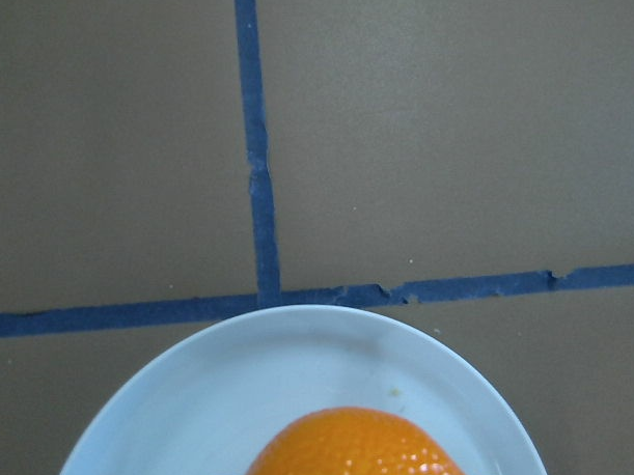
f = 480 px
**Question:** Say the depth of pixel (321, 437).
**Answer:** 16.3 cm

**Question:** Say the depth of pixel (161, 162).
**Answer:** 20.8 cm

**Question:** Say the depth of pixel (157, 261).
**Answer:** 20.0 cm

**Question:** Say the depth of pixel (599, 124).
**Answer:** 23.2 cm

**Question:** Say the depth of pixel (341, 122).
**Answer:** 22.0 cm

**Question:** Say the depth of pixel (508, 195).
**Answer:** 22.1 cm

